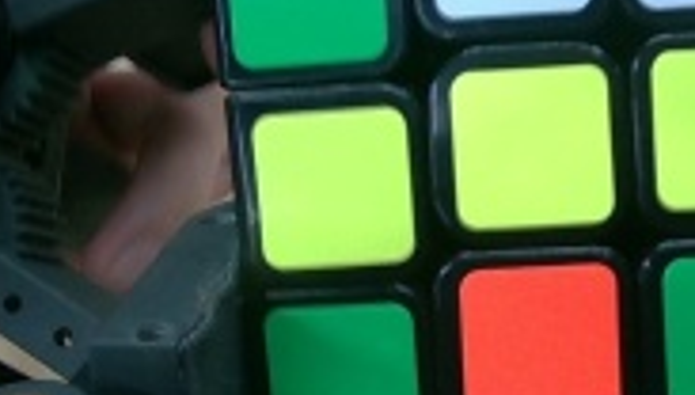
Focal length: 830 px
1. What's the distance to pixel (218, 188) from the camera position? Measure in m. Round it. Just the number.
0.19
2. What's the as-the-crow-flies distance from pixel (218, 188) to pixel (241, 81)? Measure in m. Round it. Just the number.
0.11
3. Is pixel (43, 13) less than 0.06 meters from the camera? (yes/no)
No
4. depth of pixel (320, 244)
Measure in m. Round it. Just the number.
0.08
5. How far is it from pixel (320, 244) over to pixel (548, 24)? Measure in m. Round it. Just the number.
0.03
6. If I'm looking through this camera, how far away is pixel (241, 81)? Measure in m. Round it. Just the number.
0.08
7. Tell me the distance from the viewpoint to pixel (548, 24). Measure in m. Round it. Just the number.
0.07
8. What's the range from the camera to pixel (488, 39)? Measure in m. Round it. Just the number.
0.07
